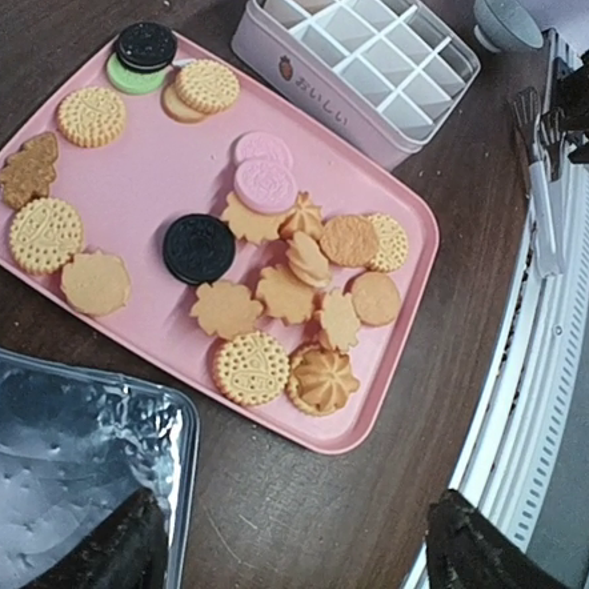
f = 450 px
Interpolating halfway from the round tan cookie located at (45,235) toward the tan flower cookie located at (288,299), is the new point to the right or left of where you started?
right

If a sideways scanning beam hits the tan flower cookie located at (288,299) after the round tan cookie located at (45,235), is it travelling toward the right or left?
right

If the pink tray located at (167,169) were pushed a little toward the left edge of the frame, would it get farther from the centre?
yes

